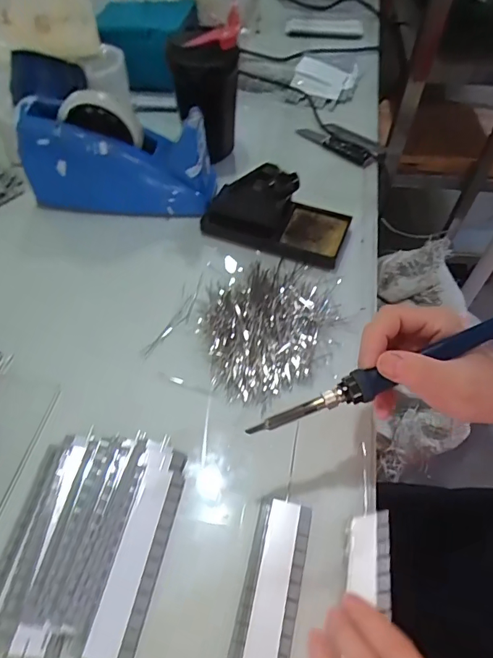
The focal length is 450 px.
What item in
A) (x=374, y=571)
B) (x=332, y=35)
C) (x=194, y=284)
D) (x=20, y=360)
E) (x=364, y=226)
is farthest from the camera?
(x=332, y=35)

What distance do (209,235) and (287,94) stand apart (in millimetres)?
308

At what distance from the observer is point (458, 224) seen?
1.457 m

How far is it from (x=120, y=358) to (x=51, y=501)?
133 millimetres

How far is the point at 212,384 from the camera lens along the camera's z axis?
1.334 ft

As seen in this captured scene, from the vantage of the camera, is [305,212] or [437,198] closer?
[305,212]

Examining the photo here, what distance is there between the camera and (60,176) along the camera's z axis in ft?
1.654

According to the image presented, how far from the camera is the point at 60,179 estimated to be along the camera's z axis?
507 mm

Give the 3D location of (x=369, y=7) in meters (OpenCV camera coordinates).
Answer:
(0.218, -0.570, 0.800)

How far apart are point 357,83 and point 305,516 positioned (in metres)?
0.638

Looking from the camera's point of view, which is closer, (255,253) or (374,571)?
(374,571)

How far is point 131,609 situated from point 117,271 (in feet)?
1.011

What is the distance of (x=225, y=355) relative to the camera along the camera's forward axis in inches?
16.67

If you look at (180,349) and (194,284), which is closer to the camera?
(180,349)

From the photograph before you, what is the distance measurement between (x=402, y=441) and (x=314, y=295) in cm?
45.0

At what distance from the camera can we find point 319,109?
66.9 cm

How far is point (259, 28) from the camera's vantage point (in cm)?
78.1

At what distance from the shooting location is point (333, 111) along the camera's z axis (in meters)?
0.669

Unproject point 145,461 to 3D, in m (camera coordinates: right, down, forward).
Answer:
(-0.081, 0.105, 0.360)

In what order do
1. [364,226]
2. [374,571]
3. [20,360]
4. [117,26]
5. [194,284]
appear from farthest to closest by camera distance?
1. [117,26]
2. [364,226]
3. [194,284]
4. [20,360]
5. [374,571]

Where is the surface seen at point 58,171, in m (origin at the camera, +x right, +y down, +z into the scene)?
(-0.209, -0.175, 0.501)

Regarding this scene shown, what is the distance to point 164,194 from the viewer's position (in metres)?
0.521

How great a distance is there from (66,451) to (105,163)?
0.311m
